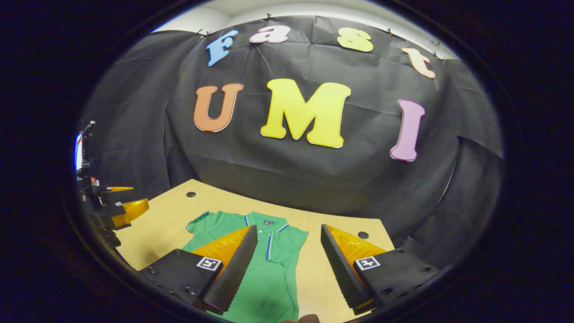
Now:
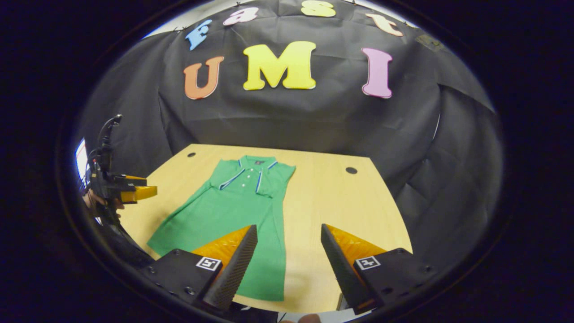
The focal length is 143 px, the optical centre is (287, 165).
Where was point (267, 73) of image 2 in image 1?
[291, 119]
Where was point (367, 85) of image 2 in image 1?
[396, 148]
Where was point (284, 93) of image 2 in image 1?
[307, 149]
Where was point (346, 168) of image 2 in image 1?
[358, 233]
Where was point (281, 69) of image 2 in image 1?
[308, 117]
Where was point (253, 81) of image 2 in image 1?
[272, 126]
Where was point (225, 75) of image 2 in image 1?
[241, 110]
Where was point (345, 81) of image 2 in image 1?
[374, 142]
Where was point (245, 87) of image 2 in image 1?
[263, 132]
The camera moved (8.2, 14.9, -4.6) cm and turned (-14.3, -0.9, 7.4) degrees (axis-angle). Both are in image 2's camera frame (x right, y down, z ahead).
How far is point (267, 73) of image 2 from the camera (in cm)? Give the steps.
Same point in image 1: (291, 119)
Lens distortion: too large to triangulate
Depth ≈ 54.3 cm
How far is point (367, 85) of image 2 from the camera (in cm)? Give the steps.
Same point in image 1: (396, 148)
Lens distortion: too large to triangulate
Depth ≈ 48.0 cm
